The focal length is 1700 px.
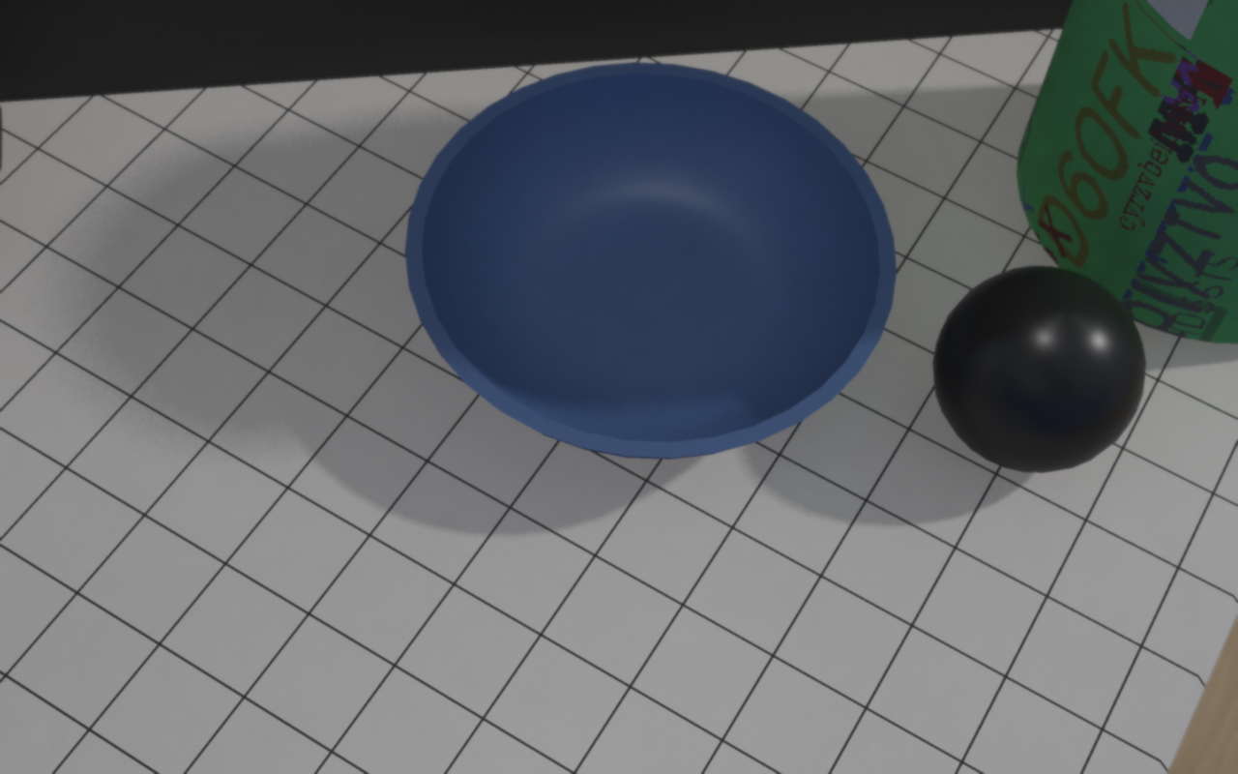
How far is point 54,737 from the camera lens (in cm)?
27.4

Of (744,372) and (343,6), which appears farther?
(343,6)

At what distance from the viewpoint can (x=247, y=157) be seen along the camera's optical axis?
0.34 meters

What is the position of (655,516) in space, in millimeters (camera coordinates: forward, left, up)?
(301, -6, -23)

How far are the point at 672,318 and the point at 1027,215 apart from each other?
7.4 centimetres

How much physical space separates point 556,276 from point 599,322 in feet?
0.04

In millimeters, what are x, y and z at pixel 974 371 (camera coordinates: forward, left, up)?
(287, -60, 3)

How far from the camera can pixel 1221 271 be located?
0.987 ft

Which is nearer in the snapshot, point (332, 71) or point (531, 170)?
point (531, 170)

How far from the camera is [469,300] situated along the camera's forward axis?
1.021ft

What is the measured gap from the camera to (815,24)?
357 mm

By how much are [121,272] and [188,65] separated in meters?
0.05

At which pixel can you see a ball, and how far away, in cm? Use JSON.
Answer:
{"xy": [1039, 369], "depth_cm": 28.1}

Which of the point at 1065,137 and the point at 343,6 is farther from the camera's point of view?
the point at 343,6

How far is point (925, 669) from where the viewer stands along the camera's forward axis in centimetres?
28.7

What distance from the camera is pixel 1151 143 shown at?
28.8 centimetres

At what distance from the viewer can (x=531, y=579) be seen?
11.53 inches
